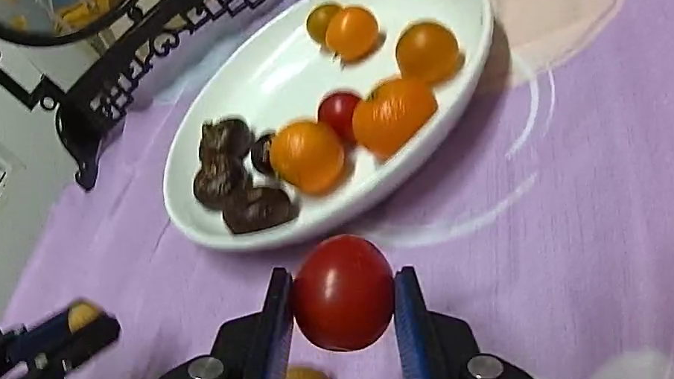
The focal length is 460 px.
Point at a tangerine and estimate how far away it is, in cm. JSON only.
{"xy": [305, 152], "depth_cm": 23.9}
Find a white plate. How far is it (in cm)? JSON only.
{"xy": [276, 81], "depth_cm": 37.9}
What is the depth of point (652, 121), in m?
0.174
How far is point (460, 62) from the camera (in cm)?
26.1
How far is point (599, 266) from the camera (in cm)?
15.4
